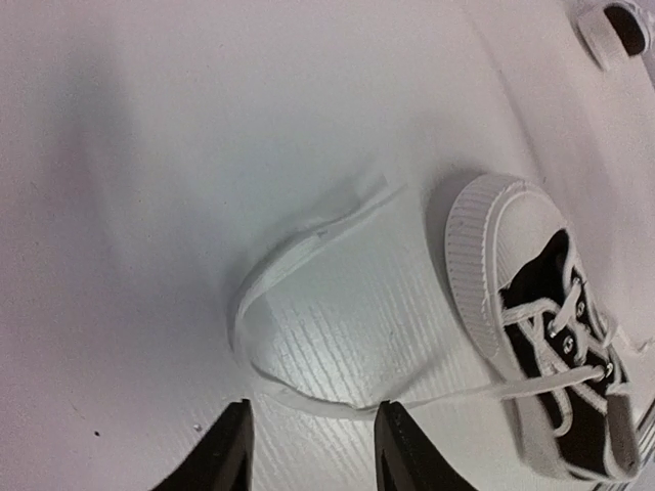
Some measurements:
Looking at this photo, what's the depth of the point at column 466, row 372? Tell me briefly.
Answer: 0.191 meters from the camera.
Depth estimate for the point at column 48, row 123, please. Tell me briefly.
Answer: About 0.131 meters.
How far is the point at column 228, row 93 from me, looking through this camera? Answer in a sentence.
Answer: The depth is 0.160 meters.
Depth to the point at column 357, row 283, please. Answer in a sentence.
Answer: It's about 0.173 meters away.
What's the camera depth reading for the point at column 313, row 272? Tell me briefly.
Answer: Approximately 0.167 meters.
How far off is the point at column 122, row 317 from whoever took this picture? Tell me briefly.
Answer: Maybe 0.139 meters.
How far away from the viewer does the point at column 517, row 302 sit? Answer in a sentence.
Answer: The depth is 0.156 meters.
